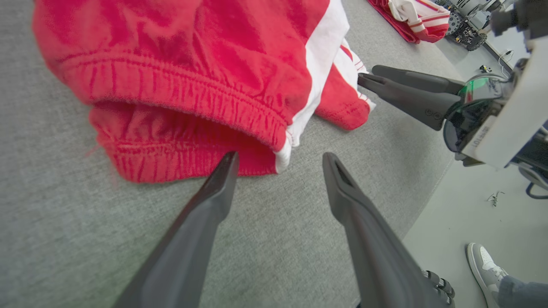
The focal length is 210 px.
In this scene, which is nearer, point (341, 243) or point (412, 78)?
point (341, 243)

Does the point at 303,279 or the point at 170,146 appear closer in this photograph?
the point at 170,146

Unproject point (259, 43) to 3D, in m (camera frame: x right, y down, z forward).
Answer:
(-0.008, -0.056, 0.112)

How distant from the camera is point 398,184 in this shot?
0.180m

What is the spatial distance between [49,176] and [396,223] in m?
0.211

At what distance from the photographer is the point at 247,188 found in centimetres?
11.5

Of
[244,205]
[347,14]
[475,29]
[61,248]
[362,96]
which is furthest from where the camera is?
[475,29]

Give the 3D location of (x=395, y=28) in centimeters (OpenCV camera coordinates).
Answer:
(19.4, -18.9, 32.5)

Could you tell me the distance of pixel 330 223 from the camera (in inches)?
5.20

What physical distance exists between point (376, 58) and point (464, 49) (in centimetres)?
265.9

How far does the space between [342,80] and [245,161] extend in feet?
0.344

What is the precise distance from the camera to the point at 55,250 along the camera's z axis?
73mm

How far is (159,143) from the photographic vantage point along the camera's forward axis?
9.0 centimetres

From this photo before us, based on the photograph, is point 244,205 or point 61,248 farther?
point 244,205

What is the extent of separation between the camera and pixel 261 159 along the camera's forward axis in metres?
0.114

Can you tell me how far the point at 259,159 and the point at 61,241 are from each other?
88 mm

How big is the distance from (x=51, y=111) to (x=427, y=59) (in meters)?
0.462

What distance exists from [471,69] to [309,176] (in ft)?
8.363

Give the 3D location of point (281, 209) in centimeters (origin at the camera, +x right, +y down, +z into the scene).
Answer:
(0.5, 3.6, 12.0)

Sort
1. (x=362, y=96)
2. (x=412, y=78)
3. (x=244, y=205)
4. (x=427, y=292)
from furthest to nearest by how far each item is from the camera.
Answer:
1. (x=412, y=78)
2. (x=362, y=96)
3. (x=244, y=205)
4. (x=427, y=292)

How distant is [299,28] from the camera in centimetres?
13.8

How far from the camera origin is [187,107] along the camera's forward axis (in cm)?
7.9

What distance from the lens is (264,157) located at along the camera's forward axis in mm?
114
